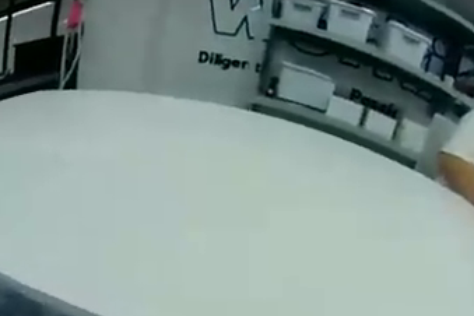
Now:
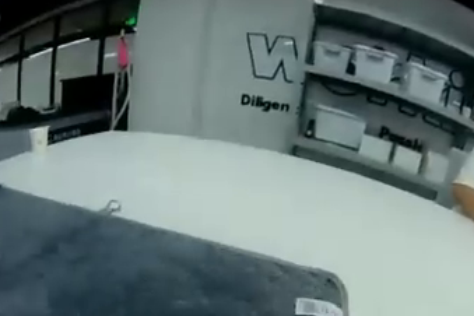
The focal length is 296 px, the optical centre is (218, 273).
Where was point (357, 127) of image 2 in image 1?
[325, 88]
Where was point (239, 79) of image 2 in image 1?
[198, 35]
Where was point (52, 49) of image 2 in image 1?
[8, 16]
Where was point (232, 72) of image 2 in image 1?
[191, 28]
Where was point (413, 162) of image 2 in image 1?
[386, 128]
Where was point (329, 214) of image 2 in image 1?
[277, 178]
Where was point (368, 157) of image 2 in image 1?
[337, 119]
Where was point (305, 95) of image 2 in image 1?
[269, 53]
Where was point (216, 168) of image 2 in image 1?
[130, 120]
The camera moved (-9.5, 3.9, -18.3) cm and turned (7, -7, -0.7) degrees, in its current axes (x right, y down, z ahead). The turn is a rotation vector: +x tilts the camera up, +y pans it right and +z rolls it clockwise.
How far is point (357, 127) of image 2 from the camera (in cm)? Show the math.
Same point in image 1: (325, 88)
Lens distortion: too large to triangulate
Depth ≈ 187.7 cm
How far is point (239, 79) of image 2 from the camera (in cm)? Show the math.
Same point in image 1: (198, 35)
Lens distortion: too large to triangulate
Depth ≈ 228.1 cm
